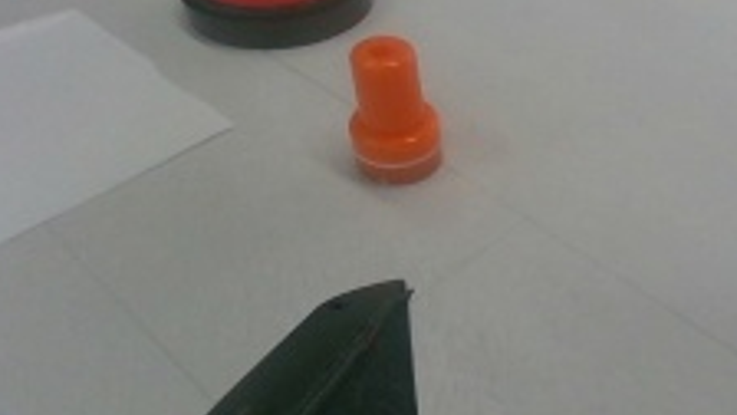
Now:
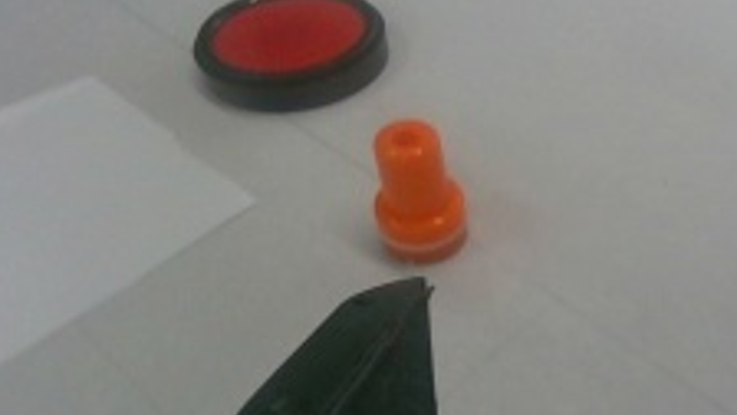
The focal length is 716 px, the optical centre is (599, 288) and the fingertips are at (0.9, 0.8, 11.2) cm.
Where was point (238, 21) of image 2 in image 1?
out of view
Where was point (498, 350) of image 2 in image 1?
[467, 261]
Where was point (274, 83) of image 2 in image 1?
[257, 19]
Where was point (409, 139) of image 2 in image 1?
[385, 52]
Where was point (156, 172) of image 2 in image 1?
[134, 97]
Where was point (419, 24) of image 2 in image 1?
out of view
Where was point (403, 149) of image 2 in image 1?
[378, 61]
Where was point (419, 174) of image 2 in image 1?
[394, 88]
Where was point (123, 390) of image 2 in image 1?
[92, 288]
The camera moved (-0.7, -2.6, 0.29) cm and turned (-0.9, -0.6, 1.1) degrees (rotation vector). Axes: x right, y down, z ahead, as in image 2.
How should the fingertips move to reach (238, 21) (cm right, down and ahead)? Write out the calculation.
Match in image 1: out of view, so can't triangulate
Estimated depth ~ 27.0 cm
Right of the camera = (x - centre x) * depth / focal length = (238 - 599) * 27.0 / 716 = -13.6 cm
Down from the camera = (y - centre y) * depth / focal length = (21 - 288) * 27.0 / 716 = -10.1 cm
Offset = (right, down, depth) - fingertips = (-13.6, -10.1, 27.0) - (0.9, 0.8, 11.2) = (-14.5, -10.9, 15.8) cm
Between the fingers? no
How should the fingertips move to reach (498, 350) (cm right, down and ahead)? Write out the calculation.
Match in image 1: (467, 261)
Lens distortion: small
With the camera's turn undone = (467, 261) rotated by (0.9, 0.6, -1.1) degrees = (474, 252)
Parallax in y = 252 - 350 = -98 px
Pixels from centre = 252 - 288 = -36 px
Depth = (focal length * move down - pixels from centre * move ahead) / parallax = (716 * (-2.6) - (-36) * 0.29) / (-98) = (-1861.6 - (-10.44)) / (-98) = -1851.16 / (-98) = 18.9 cm
Right of the camera = (x - centre x) * depth / focal length = (498 - 599) * 18.9 / 716 = -2.7 cm
Down from the camera = (y - centre y) * depth / focal length = (350 - 288) * 18.9 / 716 = 1.6 cm
Offset = (right, down, depth) - fingertips = (-2.7, 1.6, 18.9) - (0.9, 0.8, 11.2) = (-3.6, 0.8, 7.7) cm
Between the fingers? no
